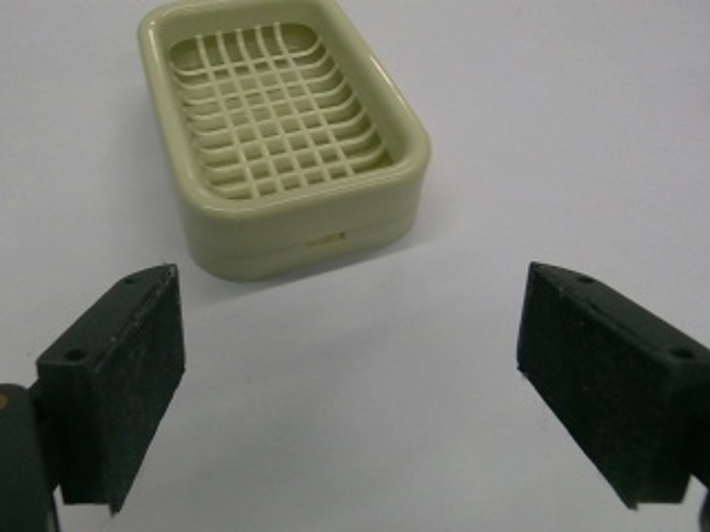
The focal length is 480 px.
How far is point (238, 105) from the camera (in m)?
0.195
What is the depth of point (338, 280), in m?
0.165
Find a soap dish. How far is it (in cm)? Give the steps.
Location: (280, 127)
Edge pixels: (170, 154), (400, 96)
Apparent span = √((400 − 170)² + (154 − 96)²) = 237 px
Real span ≈ 8.3 cm
Depth = focal length × real span / apparent span = 480 × 8.3 / 237 = 16.8 cm
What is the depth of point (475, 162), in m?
0.198
